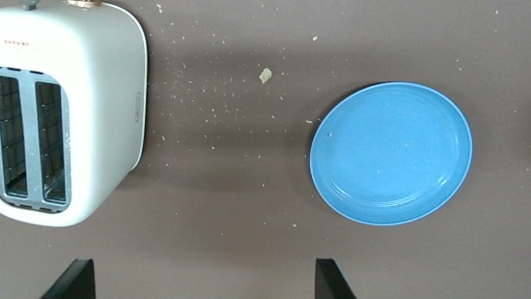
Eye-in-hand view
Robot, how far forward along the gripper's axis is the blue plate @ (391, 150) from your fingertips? 12.7 inches forward.
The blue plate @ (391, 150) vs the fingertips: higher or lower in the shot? Higher.
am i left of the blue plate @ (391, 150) Yes.
